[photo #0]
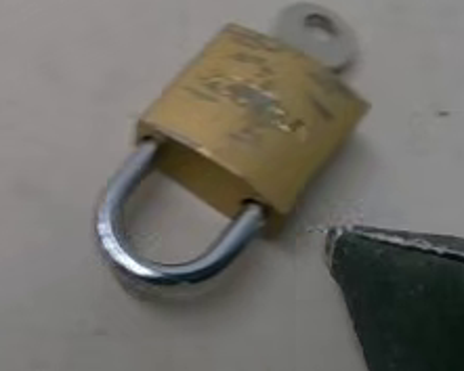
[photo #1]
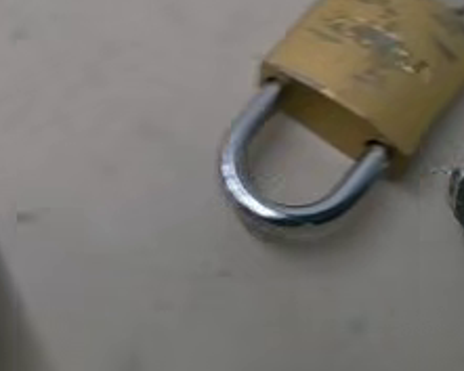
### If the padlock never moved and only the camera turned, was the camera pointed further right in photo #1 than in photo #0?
no

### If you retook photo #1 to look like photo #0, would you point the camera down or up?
up

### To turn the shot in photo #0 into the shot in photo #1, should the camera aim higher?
no

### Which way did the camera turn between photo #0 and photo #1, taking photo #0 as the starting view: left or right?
left

